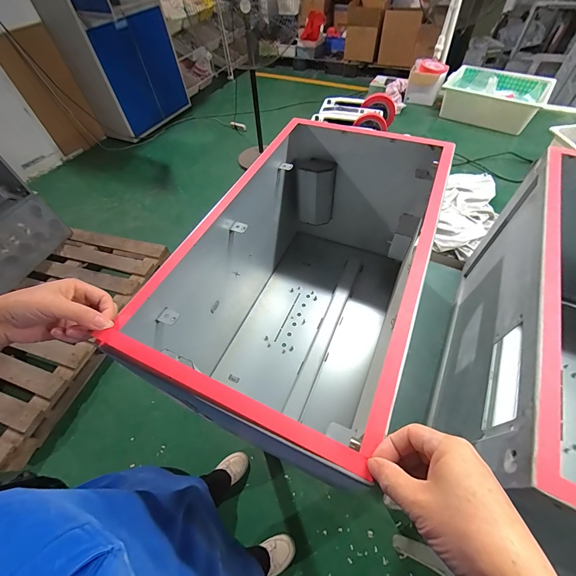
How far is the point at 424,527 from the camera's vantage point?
0.547ft

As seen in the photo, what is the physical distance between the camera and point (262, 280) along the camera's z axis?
0.696m

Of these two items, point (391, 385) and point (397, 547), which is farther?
point (397, 547)

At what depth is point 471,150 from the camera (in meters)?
1.208

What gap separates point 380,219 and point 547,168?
1.123 feet

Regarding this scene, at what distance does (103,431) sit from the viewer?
124.4 centimetres

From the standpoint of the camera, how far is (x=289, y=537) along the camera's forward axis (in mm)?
978

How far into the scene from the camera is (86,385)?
1338 mm

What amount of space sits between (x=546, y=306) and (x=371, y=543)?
1079 mm

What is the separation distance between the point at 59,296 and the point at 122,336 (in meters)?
0.073

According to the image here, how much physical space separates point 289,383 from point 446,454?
414 millimetres

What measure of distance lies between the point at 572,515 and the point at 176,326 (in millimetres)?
467

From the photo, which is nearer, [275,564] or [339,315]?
[339,315]

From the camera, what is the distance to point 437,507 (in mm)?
164

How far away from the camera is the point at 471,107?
45.40 inches

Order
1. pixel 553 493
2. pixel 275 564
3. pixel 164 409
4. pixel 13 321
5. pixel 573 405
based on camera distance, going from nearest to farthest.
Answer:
pixel 553 493 → pixel 13 321 → pixel 573 405 → pixel 275 564 → pixel 164 409

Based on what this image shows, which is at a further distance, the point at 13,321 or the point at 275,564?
the point at 275,564

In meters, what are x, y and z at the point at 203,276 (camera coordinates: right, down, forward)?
(-0.145, -0.019, 0.488)

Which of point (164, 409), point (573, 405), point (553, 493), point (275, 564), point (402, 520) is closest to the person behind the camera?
point (553, 493)

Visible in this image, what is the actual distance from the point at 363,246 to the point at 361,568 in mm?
1053

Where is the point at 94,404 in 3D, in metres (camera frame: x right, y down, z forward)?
(-0.891, 0.536, 1.313)

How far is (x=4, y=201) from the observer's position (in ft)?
4.841

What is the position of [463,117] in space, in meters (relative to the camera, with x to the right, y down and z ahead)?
(0.726, -0.703, 1.182)
